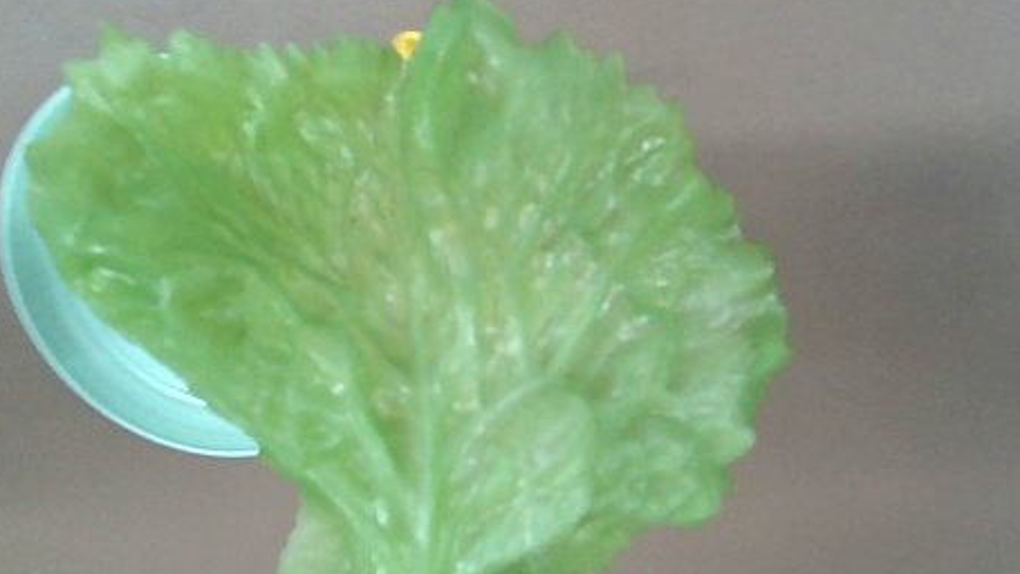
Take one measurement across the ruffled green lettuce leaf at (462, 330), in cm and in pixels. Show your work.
Physical span ≈ 10.5 cm
Edge pixels: (223, 47), (635, 535)
Span in pixels = √((635 − 223)² + (535 − 47)²) = 639 px
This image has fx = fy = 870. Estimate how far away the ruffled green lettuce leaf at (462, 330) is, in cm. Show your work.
Distance from the camera = focal length × physical span ÷ span in pixels = 870 × 10.5 ÷ 639 = 14.3 cm
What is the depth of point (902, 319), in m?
0.427
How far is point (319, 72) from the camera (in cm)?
13.8
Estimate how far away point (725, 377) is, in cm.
14.8
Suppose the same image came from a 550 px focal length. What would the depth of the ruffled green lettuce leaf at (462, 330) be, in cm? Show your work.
Distance from the camera = focal length × physical span ÷ span in pixels = 550 × 10.5 ÷ 639 = 9.0 cm
